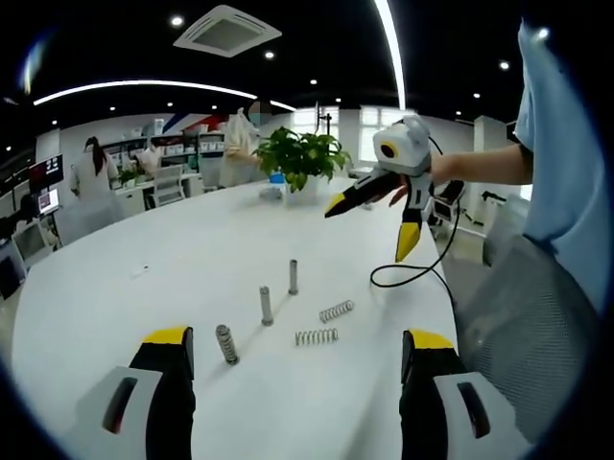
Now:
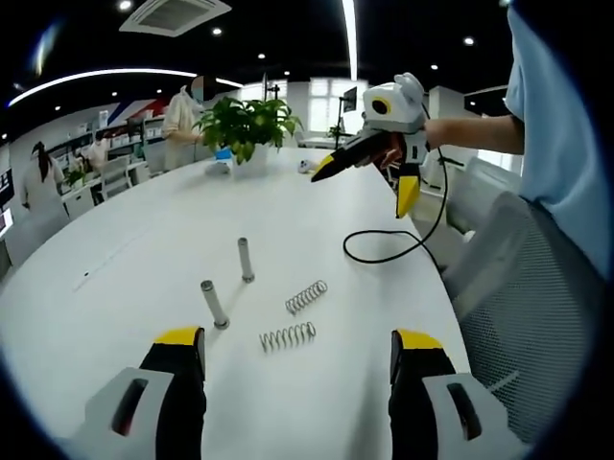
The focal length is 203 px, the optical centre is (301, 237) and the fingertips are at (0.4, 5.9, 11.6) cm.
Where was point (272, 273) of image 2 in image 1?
[313, 290]
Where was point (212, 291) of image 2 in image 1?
[267, 295]
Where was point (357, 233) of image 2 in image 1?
[386, 266]
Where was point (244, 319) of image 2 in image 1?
[285, 321]
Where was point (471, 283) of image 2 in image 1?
[478, 317]
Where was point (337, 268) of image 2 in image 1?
[364, 293]
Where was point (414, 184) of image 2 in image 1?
[415, 230]
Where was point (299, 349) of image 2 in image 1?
[324, 347]
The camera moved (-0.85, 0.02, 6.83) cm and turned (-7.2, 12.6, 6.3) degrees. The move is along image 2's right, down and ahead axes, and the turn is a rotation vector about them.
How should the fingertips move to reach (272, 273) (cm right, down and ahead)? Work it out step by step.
Match in image 1: (313, 290)
Lens distortion: small
Without the rotation = (313, 290) rotated by (7.2, -12.6, -6.3) degrees = (273, 265)
Shift in y = 265 - 273 = -8 px, too small to triangulate
Estimated depth ~ 26.0 cm
Right of the camera = (x - centre x) * depth / focal length = (272 - 301) * 26.0 / 203 = -3.7 cm
Down from the camera = (y - centre y) * depth / focal length = (273 - 237) * 26.0 / 203 = 4.6 cm
Offset = (right, down, depth) - fingertips = (-3.7, 4.6, 26.0) - (0.4, 5.9, 11.6) = (-4.1, -1.3, 14.4) cm
Would closing now pinch that exact spot? no
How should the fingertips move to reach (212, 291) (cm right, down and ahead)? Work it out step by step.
Match in image 1: (267, 295)
Lens distortion: too large to triangulate
Estimated depth ~ 15.8 cm
Right of the camera ~ -7.6 cm
Down from the camera ~ 4.6 cm
Offset = (right, down, depth) - fingertips = (-7.6, 4.6, 15.8) - (0.4, 5.9, 11.6) = (-8.0, -1.3, 4.2) cm
Would closing now pinch that exact spot? no
